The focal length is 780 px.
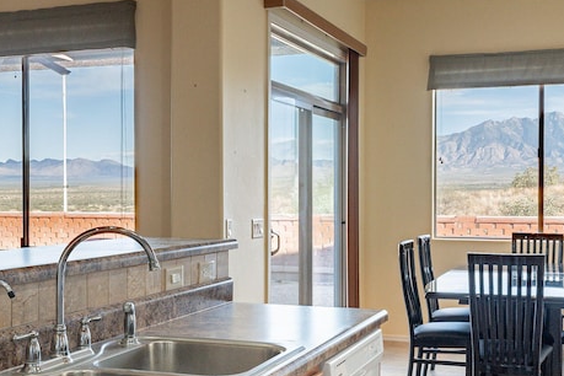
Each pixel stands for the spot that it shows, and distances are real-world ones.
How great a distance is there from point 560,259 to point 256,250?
8.00 feet

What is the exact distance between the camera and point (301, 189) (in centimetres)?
525

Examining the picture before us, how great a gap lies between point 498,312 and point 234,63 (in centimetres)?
184

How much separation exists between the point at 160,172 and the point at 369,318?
2053mm

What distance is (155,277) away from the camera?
261 centimetres

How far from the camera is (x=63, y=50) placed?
466 cm

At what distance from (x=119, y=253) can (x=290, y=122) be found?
2.75m

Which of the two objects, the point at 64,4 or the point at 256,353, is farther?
the point at 64,4

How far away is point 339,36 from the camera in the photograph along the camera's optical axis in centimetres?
551

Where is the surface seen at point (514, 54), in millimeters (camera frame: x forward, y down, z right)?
(6038, -1029, 1792)

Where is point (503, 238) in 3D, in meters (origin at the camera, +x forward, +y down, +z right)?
(6.15, 0.40, 1.74)

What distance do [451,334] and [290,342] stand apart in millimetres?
2435

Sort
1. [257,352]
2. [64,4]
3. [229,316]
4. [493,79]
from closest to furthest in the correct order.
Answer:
[257,352], [229,316], [64,4], [493,79]

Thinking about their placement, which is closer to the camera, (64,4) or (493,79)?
(64,4)

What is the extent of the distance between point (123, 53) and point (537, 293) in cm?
265

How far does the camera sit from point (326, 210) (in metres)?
5.79

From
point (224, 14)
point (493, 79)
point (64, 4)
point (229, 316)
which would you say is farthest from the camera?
point (493, 79)

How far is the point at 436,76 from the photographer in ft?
20.4

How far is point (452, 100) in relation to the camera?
6.31m

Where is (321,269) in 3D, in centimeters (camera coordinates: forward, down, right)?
(565, 59, 28)

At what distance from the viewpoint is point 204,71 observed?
3.89 metres

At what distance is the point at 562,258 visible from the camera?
5.53m

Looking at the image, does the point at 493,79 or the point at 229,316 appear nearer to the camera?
the point at 229,316
